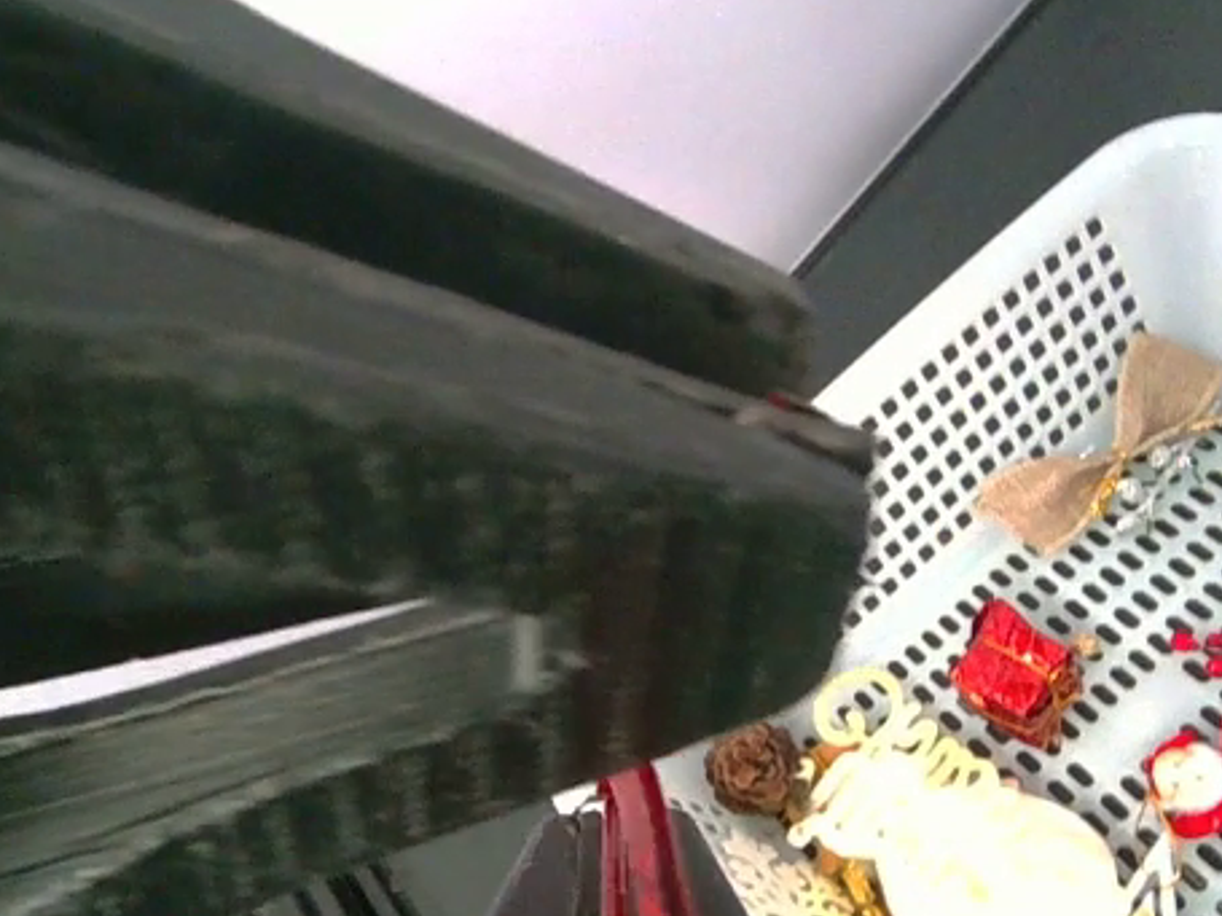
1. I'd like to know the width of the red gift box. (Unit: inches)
1.6 inches
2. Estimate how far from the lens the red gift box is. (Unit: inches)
14.8 inches
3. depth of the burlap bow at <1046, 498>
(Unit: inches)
16.7 inches
